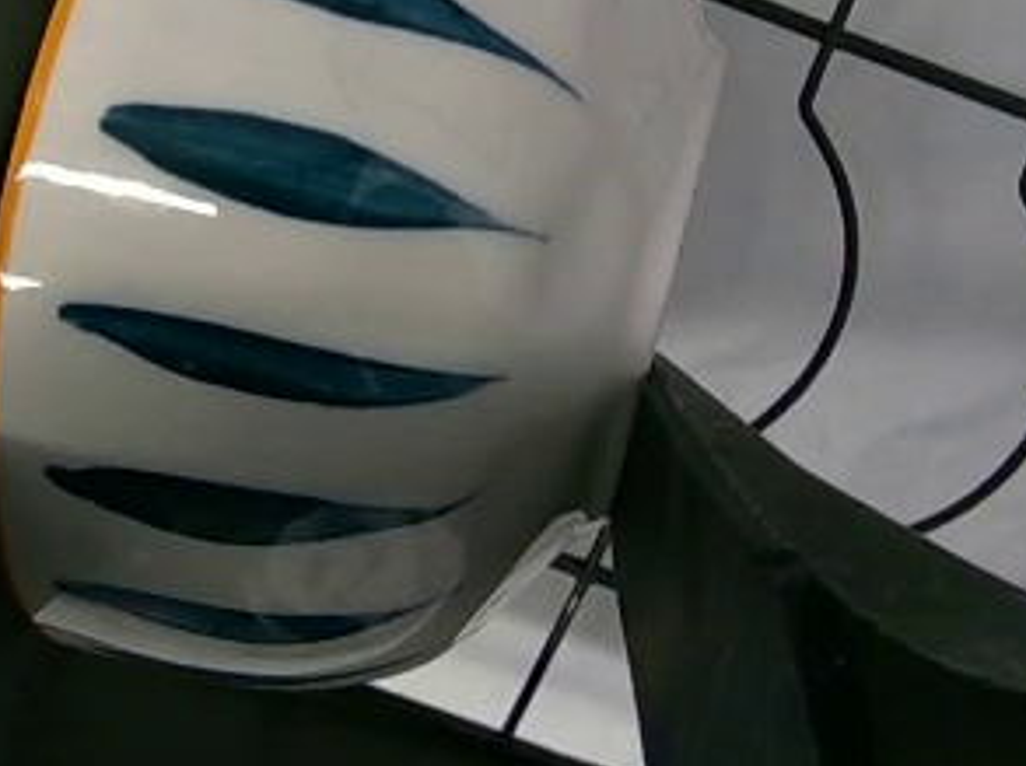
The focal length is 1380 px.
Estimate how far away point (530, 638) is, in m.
0.219
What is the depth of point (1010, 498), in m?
0.235
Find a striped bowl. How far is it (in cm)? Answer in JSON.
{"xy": [365, 120], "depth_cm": 10.9}
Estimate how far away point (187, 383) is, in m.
0.110
